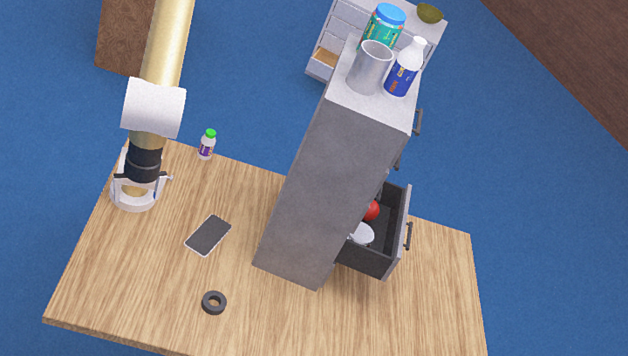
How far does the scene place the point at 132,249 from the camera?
1.629 metres

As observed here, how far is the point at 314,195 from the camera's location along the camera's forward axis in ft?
5.010

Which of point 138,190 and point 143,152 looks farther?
point 138,190

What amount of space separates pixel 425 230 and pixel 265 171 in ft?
1.789

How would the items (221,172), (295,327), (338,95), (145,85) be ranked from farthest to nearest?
(221,172)
(295,327)
(338,95)
(145,85)

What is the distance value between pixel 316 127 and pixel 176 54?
349 mm

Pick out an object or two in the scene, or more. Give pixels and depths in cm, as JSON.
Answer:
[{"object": "jar", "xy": [384, 25], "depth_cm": 144.7}, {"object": "mug", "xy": [369, 67], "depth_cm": 137.0}, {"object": "phone", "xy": [208, 236], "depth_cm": 173.5}]

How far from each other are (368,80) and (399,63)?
0.076 meters

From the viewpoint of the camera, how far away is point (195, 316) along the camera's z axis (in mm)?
1553

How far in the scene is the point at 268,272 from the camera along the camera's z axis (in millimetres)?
1727

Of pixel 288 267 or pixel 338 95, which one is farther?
pixel 288 267

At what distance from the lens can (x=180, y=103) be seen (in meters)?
1.174

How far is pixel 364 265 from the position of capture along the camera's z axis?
165.5 centimetres

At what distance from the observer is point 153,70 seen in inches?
46.85

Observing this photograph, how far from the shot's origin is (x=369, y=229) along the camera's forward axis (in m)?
1.742

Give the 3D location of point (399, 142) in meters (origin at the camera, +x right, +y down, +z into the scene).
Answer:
(0.184, -0.076, 1.385)

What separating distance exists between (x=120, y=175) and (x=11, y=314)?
42.41 inches

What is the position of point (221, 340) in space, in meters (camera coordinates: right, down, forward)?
(-0.220, 0.389, 1.529)
